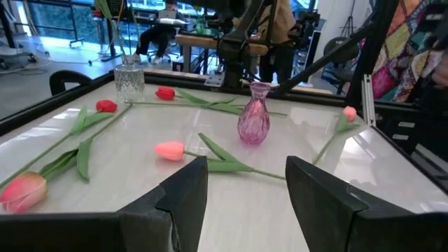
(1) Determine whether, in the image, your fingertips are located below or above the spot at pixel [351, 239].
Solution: above
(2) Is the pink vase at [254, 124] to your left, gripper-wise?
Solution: no
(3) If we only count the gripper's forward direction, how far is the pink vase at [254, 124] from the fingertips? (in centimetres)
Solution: 28.5 cm
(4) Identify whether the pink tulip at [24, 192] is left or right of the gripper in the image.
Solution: left
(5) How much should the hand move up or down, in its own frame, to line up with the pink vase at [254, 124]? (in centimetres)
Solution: down: 7.7 cm
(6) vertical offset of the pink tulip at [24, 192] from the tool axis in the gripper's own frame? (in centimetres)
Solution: down: 9.1 cm
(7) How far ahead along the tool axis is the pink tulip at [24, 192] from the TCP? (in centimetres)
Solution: 10.4 cm
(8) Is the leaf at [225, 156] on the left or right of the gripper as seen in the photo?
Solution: left
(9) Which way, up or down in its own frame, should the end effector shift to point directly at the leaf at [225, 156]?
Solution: down
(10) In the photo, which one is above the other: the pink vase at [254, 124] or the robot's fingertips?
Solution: the pink vase at [254, 124]
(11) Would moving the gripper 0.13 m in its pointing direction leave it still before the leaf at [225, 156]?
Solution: yes
